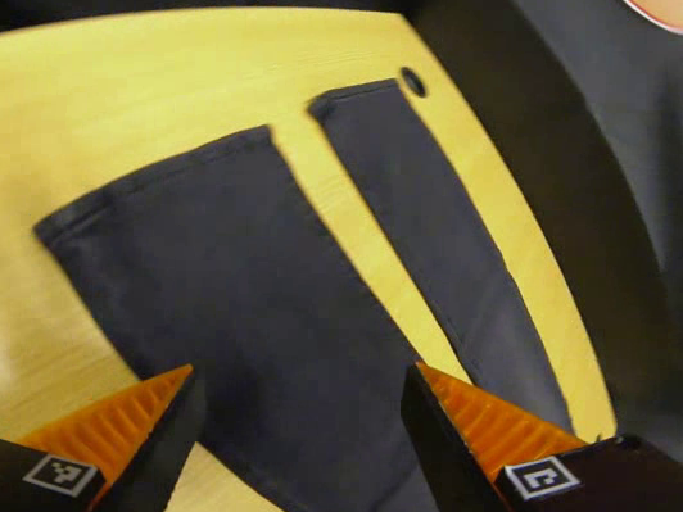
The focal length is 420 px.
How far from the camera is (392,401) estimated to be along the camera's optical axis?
0.979 feet

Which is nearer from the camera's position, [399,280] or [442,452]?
[442,452]

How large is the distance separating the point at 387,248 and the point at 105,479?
0.305 metres

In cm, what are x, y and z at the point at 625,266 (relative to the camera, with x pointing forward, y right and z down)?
(58.2, 48.5, 3.5)

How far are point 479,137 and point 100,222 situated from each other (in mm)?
562

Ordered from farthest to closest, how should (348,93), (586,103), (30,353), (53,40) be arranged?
1. (586,103)
2. (348,93)
3. (53,40)
4. (30,353)

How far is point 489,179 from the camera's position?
0.561m

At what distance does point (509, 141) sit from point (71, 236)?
0.622 m

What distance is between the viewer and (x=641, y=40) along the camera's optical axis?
38.4 centimetres

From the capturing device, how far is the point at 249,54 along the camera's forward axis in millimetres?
322

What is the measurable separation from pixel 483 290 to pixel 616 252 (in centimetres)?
35.0

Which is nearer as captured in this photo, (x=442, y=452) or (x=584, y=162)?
(x=442, y=452)

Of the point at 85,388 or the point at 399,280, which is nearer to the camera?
the point at 85,388

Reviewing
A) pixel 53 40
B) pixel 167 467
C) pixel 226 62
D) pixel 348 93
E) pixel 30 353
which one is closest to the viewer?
pixel 167 467

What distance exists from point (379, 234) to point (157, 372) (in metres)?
0.222

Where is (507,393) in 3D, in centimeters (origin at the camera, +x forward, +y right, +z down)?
(40.4, 18.2, 17.5)

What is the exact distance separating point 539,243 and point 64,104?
659mm

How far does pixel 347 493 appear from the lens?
9.63 inches

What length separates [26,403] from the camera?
0.145 meters

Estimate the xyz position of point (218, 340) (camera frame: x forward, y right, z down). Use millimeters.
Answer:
(229, -71, 58)

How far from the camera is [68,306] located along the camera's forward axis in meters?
0.177

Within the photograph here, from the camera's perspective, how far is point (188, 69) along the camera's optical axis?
0.892 ft

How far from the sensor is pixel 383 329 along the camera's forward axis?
1.045 feet
